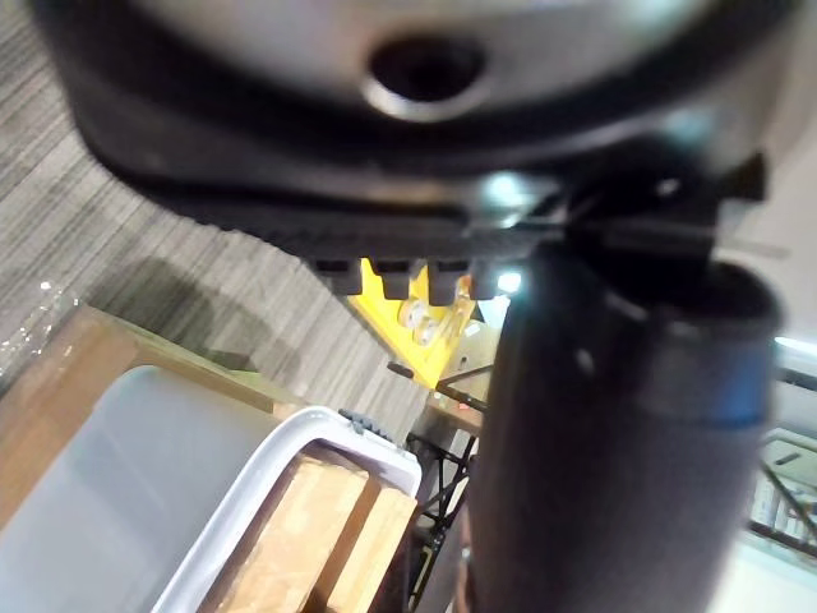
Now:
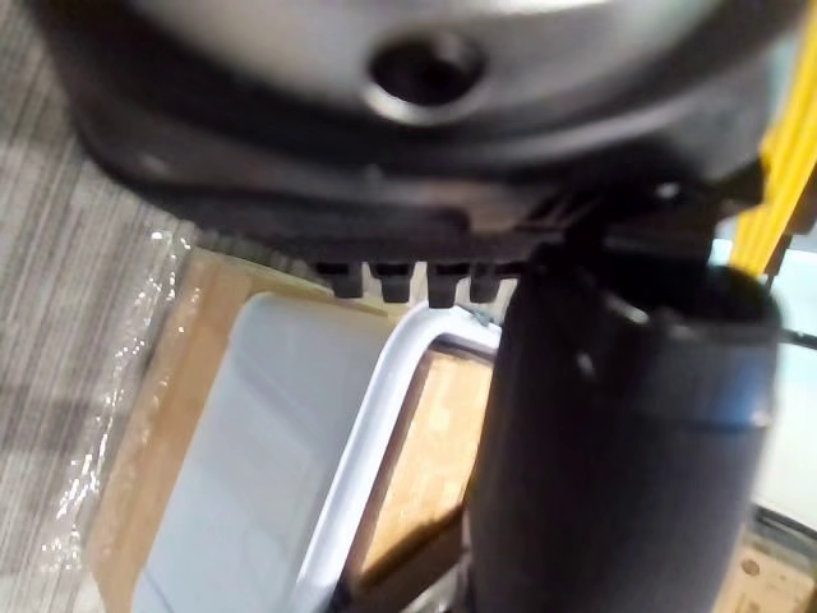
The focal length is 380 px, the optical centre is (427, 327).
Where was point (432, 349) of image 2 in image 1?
[303, 452]
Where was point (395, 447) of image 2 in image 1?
[245, 547]
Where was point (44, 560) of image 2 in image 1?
out of view
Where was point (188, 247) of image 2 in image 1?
[76, 302]
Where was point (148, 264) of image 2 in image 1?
[25, 313]
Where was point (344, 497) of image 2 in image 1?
[179, 596]
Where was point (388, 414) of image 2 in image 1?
[246, 512]
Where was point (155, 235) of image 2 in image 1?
[43, 285]
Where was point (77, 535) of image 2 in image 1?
out of view
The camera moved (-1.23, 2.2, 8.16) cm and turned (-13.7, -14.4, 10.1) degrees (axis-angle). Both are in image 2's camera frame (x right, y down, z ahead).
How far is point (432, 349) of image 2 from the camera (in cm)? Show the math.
Match in image 1: (303, 452)
Lens distortion: small
Corrected for the turn = (303, 452) rotated by (13.7, 14.4, -10.1) degrees = (420, 364)
Parallax in y = 364 - 349 = 15 px
Pixels from centre = 364 - 327 = 37 px
Depth = (focal length * move down - pixels from centre * move ahead) / parallax = (380 * 2.2 - 37 * 8.16) / 15 = (836 - 301.92) / 15 = 534.08 / 15 = 35.6 cm
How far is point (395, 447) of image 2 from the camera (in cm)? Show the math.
Match in image 1: (245, 547)
Lens distortion: small
Corrected for the turn = (245, 547) rotated by (13.7, 14.4, -10.1) degrees = (390, 444)
Parallax in x = 390 - 395 = -5 px, too small to triangulate
Depth ≈ 33.9 cm
